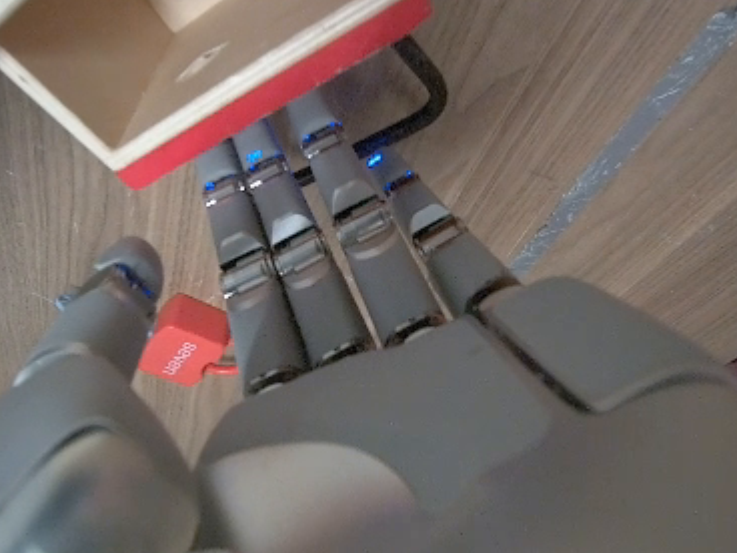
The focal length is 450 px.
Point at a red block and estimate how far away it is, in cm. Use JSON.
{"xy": [187, 345], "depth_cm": 32.2}
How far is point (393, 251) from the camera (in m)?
0.120
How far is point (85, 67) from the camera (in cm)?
15.0
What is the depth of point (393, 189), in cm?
14.3
